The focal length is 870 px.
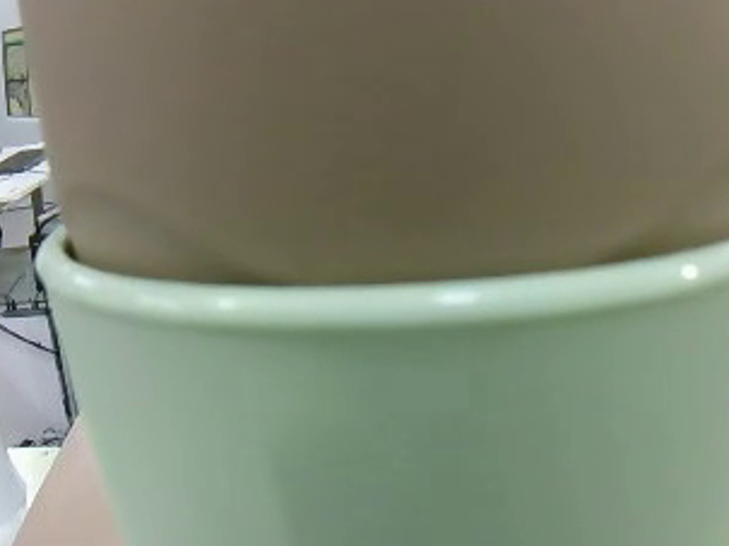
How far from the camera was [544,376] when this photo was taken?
5.8cm

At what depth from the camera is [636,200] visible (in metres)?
0.059

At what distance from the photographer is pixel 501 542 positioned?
0.205 feet

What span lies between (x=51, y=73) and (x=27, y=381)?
2.623 meters

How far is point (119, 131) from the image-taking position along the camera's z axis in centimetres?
6.2

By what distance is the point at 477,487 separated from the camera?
0.199ft

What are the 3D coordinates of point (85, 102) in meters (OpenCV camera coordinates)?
(-0.021, -0.013, 0.063)

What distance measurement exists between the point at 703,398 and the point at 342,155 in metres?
0.033

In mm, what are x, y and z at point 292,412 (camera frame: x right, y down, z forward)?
(-5, 10, 60)

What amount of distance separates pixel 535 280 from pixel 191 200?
0.025 meters

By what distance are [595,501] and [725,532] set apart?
1.8 centimetres

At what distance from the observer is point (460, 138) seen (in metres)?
0.056

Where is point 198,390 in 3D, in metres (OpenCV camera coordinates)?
(-0.012, 0.009, 0.063)

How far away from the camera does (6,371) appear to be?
7.970 feet

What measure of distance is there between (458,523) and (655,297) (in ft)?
0.072

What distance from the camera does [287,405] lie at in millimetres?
60

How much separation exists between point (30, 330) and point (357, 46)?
2.639 meters

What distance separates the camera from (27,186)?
2461 millimetres
